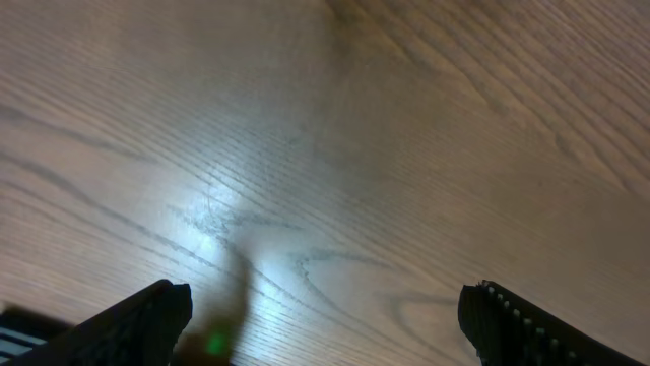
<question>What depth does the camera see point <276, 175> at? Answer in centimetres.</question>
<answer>That's 30.7 cm.</answer>
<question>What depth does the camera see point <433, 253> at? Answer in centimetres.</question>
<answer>That's 34.3 cm.</answer>
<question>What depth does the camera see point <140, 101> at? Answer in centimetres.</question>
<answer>That's 27.9 cm.</answer>
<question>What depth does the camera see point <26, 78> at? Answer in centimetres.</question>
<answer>That's 26.8 cm.</answer>
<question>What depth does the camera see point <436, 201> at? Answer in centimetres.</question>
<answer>That's 32.7 cm.</answer>
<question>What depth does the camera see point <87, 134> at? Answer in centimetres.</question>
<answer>That's 28.4 cm.</answer>
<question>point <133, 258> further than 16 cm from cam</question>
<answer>yes</answer>
